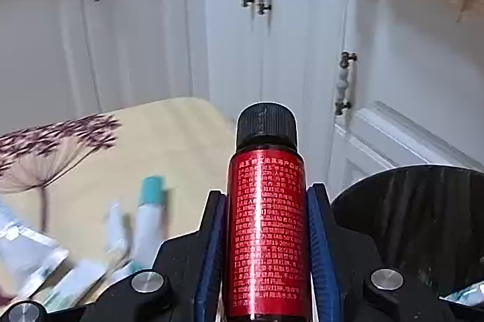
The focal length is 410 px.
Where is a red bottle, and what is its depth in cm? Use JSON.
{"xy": [265, 278], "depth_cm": 9.2}
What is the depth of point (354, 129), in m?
0.733
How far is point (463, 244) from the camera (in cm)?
42.6
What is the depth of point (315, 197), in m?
0.110
